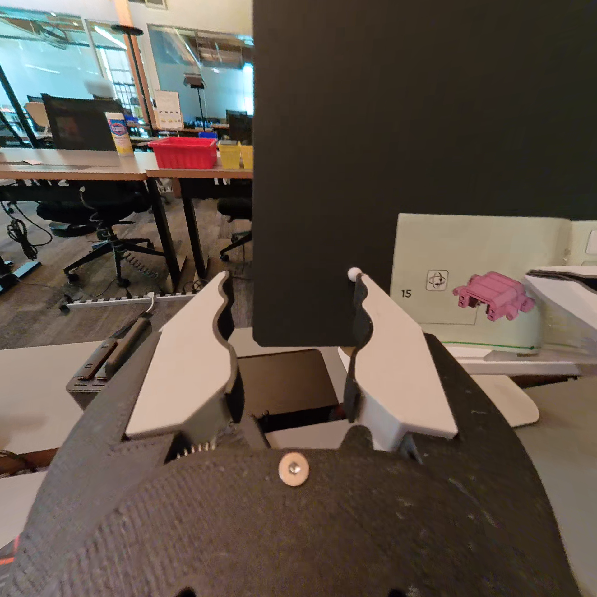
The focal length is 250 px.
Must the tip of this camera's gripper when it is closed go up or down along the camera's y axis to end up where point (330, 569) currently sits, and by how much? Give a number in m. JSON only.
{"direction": "down", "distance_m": 0.056}

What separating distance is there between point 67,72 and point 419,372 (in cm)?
681.2

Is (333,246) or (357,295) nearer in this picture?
(357,295)

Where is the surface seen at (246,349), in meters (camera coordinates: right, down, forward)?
(-0.079, 0.078, 0.380)

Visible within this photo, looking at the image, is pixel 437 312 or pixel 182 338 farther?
pixel 437 312

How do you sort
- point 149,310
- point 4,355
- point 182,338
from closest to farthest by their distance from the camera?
point 182,338
point 4,355
point 149,310

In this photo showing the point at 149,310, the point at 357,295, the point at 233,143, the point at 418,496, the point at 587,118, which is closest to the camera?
the point at 418,496

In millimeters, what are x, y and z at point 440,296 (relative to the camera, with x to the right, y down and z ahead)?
(109, -2, 192)

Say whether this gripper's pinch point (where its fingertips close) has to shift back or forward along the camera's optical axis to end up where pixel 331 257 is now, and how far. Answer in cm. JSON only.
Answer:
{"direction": "forward", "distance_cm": 3.3}

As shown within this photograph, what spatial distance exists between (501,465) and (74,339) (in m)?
1.790

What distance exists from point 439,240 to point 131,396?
0.202 m

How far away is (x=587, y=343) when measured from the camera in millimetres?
197

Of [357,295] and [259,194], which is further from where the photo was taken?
[259,194]

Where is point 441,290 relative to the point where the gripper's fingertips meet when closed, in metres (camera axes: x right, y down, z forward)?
(0.109, 0.008, 0.039)

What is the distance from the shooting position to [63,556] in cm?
4.2

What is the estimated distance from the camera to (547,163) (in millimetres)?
173

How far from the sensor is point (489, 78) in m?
0.161

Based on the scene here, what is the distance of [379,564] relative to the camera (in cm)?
3.9

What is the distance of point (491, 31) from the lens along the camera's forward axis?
15.5 centimetres

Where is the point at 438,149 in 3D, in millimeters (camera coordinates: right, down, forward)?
(95, -101, 170)

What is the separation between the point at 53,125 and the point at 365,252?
2416mm

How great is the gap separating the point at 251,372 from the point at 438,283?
258 mm

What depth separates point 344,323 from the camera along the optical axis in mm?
195

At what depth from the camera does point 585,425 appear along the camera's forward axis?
308 millimetres

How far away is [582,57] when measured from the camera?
15.9 cm

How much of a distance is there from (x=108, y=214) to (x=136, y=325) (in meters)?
1.460

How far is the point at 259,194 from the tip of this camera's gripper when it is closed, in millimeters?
69
